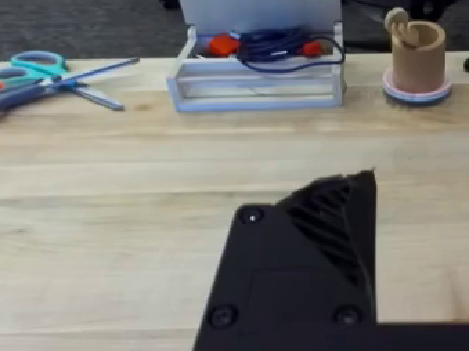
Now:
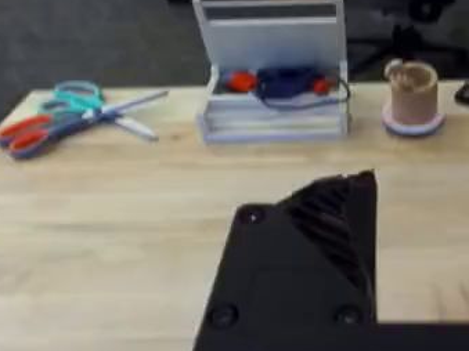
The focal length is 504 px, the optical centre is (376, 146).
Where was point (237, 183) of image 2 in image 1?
[212, 154]
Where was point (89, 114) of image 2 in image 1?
[46, 81]
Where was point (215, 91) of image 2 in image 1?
[190, 55]
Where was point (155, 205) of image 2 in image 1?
[112, 178]
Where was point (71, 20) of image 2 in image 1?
[64, 24]
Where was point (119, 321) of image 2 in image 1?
[52, 310]
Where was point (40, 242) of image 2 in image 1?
out of view
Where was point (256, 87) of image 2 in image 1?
[238, 51]
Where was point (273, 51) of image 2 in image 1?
[257, 11]
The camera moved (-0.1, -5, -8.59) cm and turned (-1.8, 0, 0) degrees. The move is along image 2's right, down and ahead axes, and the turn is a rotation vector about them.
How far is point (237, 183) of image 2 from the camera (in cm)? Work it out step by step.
In image 1: (212, 154)
Lens distortion: small
Corrected for the turn = (212, 154) rotated by (1.8, 0, 0) degrees = (212, 138)
Parallax in y = 138 - 183 = -45 px
Pixels from centre = 138 - 146 = -8 px
Depth = (focal length * move down - pixels from centre * move ahead) / parallax = (504 * (-5) - (-8) * (-8.59)) / (-45) = (-2520 - 68.72) / (-45) = -2588.72 / (-45) = 57.5 cm
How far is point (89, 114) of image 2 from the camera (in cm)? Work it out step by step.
In image 1: (46, 81)
Lens distortion: small
Corrected for the turn = (46, 81) rotated by (1.8, 0, 0) degrees = (44, 65)
Parallax in y = 65 - 114 = -49 px
Pixels from centre = 65 - 146 = -81 px
Depth = (focal length * move down - pixels from centre * move ahead) / parallax = (504 * (-5) - (-81) * (-8.59)) / (-49) = (-2520 - 695.79) / (-49) = -3215.79 / (-49) = 65.6 cm
